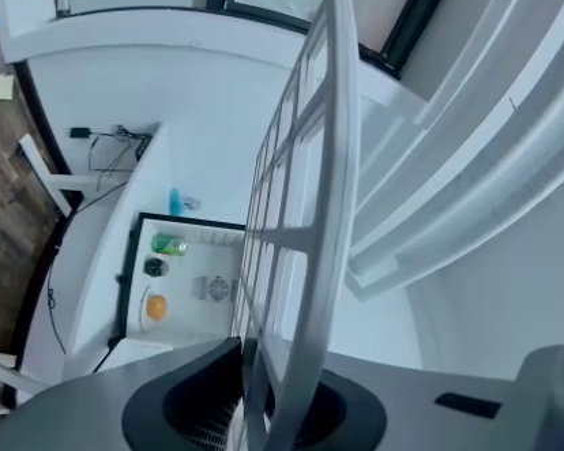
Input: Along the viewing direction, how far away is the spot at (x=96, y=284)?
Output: It's about 35.5cm away.
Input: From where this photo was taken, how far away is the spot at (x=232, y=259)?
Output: Depth: 81.3cm.
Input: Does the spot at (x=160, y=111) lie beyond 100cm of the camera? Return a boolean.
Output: false
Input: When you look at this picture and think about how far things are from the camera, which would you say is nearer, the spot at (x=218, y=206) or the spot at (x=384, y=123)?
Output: The closer one is the spot at (x=384, y=123).
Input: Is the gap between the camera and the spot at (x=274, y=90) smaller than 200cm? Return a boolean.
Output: true
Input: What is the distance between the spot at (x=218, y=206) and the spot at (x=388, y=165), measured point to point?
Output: 100.6cm
